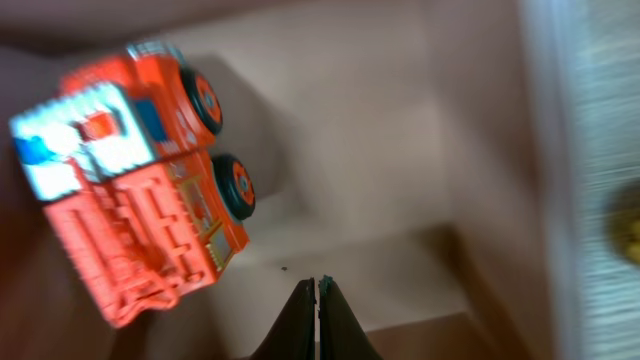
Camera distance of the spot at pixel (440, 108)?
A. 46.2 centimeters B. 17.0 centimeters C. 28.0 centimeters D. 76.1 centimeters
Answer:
B. 17.0 centimeters
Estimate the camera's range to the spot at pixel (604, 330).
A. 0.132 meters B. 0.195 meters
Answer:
B. 0.195 meters
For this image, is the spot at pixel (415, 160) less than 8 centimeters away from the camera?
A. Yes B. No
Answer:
B. No
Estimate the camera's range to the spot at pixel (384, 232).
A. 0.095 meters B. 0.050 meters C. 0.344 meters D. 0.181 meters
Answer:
D. 0.181 meters
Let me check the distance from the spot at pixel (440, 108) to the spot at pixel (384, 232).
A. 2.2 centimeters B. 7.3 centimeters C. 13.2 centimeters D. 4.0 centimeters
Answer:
B. 7.3 centimeters
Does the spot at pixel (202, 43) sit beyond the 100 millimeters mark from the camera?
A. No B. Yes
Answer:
B. Yes
